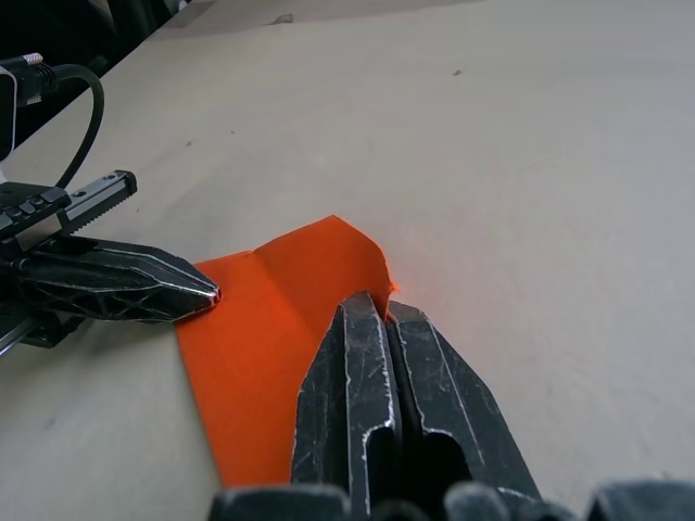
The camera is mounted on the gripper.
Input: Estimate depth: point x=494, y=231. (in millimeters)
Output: 121
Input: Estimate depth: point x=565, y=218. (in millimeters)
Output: 113
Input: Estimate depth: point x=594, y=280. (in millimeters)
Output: 100
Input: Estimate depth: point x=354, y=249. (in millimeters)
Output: 138
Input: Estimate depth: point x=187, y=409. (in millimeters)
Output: 137
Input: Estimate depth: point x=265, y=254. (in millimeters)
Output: 163
